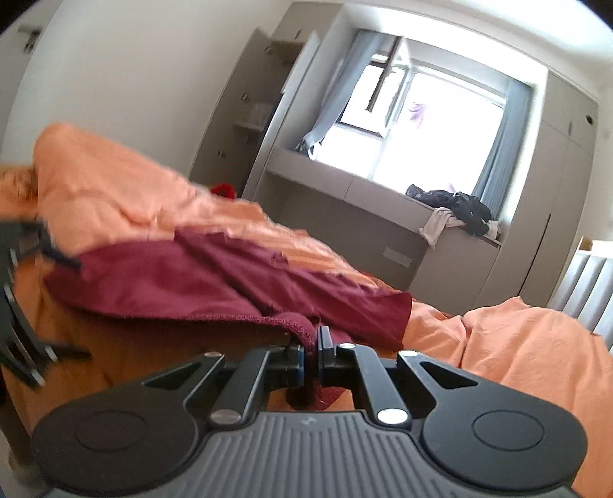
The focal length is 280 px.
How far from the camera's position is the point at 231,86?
2.006 meters

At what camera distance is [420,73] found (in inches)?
88.76

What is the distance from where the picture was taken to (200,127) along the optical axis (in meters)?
1.997

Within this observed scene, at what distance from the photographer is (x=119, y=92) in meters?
1.247

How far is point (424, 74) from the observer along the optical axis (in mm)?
2233

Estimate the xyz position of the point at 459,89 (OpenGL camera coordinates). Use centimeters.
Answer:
(150.6, 176.7, -215.2)

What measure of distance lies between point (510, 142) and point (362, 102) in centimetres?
147.8

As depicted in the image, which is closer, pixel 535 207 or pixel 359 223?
pixel 535 207

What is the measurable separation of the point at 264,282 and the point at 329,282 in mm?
180

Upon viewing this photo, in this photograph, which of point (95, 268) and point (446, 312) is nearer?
point (95, 268)

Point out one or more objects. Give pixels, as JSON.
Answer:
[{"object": "window", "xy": [422, 115]}]

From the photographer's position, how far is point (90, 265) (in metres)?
0.268

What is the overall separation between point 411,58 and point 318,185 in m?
1.733

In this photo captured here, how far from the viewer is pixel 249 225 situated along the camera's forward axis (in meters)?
0.851

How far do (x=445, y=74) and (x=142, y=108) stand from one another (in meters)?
2.633

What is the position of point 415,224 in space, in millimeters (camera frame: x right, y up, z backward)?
(710, 274, -1796)

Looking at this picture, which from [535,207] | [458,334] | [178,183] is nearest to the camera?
[458,334]

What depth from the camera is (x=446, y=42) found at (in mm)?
1748
